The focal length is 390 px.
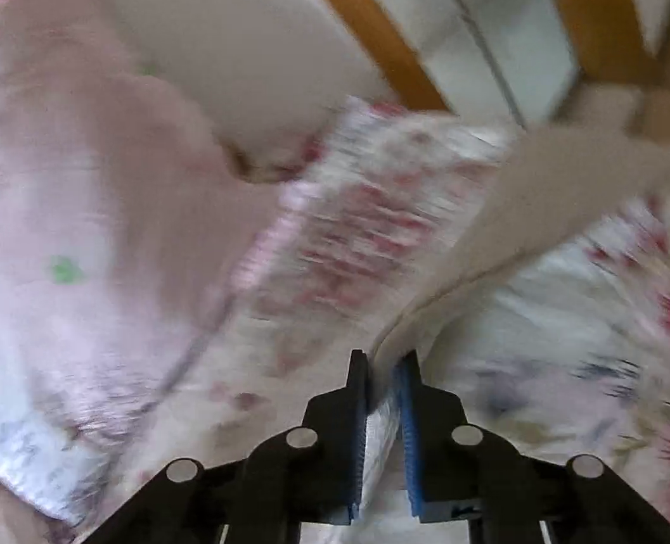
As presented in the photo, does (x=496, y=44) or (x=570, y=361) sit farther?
(x=496, y=44)

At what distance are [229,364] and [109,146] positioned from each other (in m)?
0.183

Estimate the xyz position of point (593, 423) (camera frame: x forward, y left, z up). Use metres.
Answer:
(0.108, -0.089, -0.055)

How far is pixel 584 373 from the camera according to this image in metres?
0.121

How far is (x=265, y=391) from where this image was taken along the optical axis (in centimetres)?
23.1

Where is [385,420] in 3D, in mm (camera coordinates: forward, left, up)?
(137, -18, -55)

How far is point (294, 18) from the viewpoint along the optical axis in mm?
367

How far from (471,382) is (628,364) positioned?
0.066m

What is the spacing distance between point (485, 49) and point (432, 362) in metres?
1.061

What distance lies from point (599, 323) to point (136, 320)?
11.29 inches

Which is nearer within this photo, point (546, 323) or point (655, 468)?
point (655, 468)

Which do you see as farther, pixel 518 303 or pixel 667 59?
pixel 667 59

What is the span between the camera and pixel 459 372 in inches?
6.23

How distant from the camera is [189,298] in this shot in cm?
28.7

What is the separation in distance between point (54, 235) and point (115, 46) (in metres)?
0.167

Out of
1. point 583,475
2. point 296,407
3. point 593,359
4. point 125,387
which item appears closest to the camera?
point 583,475

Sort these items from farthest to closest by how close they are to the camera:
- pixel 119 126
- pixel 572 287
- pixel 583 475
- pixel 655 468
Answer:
1. pixel 119 126
2. pixel 572 287
3. pixel 655 468
4. pixel 583 475

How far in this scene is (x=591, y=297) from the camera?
0.134 metres

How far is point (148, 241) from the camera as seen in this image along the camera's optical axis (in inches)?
10.37

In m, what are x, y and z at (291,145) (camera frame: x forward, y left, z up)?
(0.377, 0.045, 0.125)

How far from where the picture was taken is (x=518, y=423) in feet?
0.420

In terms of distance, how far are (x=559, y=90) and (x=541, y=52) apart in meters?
0.175

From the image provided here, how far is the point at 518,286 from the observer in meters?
0.161
